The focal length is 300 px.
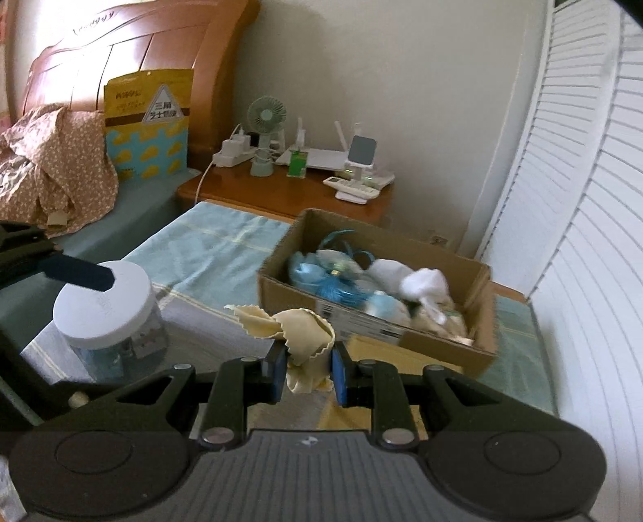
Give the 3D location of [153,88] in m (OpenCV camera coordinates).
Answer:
(-0.437, -0.466, 0.627)

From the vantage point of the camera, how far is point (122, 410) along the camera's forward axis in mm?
53

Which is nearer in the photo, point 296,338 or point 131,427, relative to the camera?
point 131,427

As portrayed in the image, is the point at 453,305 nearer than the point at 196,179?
Yes

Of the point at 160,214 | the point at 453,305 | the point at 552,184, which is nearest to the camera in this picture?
the point at 453,305

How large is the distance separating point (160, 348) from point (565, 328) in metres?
0.485

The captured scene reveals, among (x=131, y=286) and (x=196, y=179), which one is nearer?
(x=131, y=286)

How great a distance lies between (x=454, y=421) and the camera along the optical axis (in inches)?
2.23

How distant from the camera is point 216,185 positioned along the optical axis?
71.0 cm

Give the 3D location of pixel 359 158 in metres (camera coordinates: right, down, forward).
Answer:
(0.093, -0.249, 0.708)

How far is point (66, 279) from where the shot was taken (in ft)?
0.484

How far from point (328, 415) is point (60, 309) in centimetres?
23.5

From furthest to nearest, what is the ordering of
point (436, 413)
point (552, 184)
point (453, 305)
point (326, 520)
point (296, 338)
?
point (552, 184)
point (453, 305)
point (296, 338)
point (436, 413)
point (326, 520)

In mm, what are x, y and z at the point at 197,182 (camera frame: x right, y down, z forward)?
(-309, -202, 710)

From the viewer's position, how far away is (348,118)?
875 mm

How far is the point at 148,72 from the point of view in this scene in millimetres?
593

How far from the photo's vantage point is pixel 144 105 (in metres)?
0.637

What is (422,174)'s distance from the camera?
0.895 m

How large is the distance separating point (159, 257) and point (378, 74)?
2.572 feet

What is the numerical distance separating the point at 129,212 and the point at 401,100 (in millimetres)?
797

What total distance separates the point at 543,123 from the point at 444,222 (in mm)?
476

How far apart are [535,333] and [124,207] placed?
2.818 feet

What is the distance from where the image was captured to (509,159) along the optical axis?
747 mm
